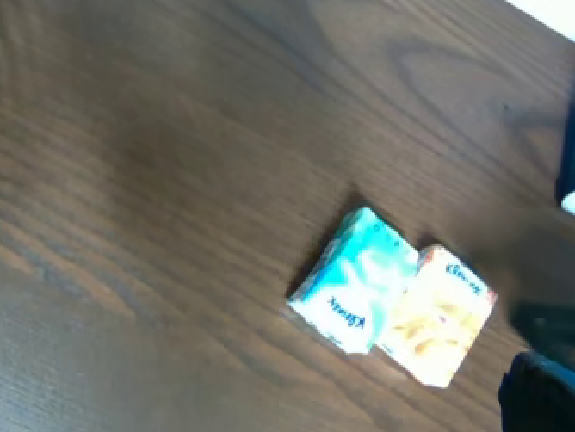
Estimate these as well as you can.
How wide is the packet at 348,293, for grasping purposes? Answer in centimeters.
About 5.0 centimeters.

